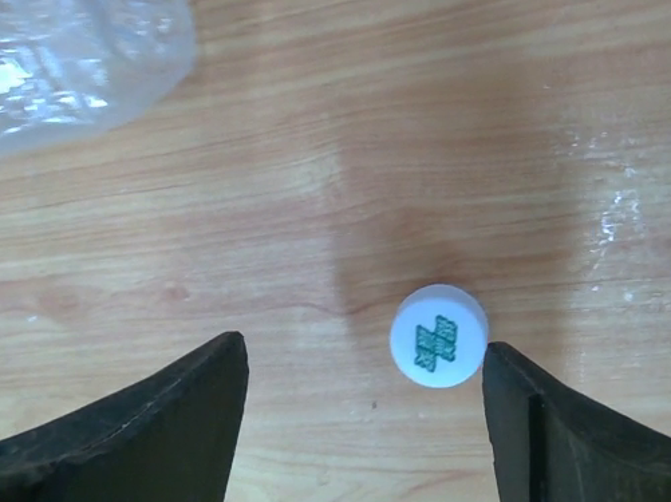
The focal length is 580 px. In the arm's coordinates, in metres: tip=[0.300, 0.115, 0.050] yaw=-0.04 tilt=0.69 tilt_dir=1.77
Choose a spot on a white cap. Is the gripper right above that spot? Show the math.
White cap: pixel (439, 328)
Spot straight below the gripper: (391, 309)
Offset right in the image ≈ 0.017 m
Offset up in the image ≈ -0.002 m
Image right, in the arm's axes = (cos(yaw), sin(yaw)) = (cos(-0.04), sin(-0.04)) = (0.999, -0.040)
Image up, in the arm's axes = (-sin(yaw), cos(yaw)) = (0.040, 0.999)
Move = offset right × image right + offset up × image up = 0.017 × (0.999, -0.040) + (-0.002) × (0.040, 0.999) = (0.017, -0.003) m
New position = tip + move = (0.300, 0.115) + (0.017, -0.003) = (0.317, 0.112) m
Length of the move = √(0.017² + (-0.003)²) = 0.017 m
Lined up (within 0.02 m)? 0.017 < 0.02, so yes
